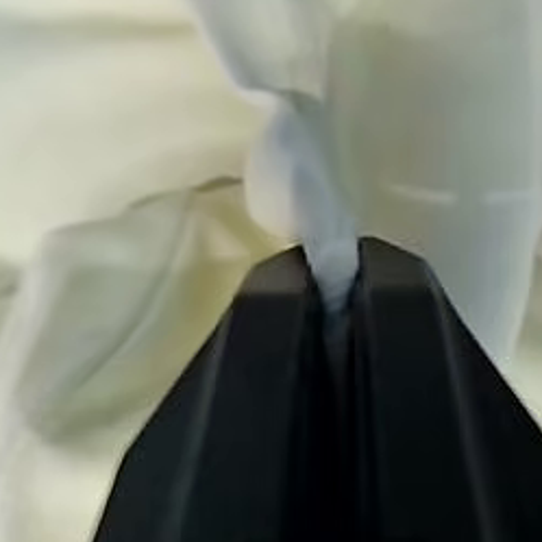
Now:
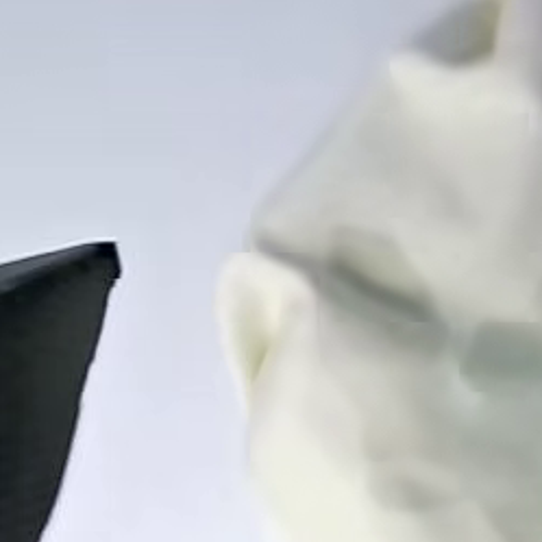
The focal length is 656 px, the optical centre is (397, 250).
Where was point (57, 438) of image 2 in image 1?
on the gripper
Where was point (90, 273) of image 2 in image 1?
on the gripper
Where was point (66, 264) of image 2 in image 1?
on the gripper
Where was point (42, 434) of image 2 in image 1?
on the gripper
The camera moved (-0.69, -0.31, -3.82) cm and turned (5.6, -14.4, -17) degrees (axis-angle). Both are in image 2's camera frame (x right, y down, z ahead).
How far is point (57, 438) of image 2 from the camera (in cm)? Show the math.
Match in image 1: it moves with the camera, so can't triangulate
Depth ≈ 8.2 cm
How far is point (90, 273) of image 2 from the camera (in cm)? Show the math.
Match in image 1: it moves with the camera, so can't triangulate
Depth ≈ 9.3 cm
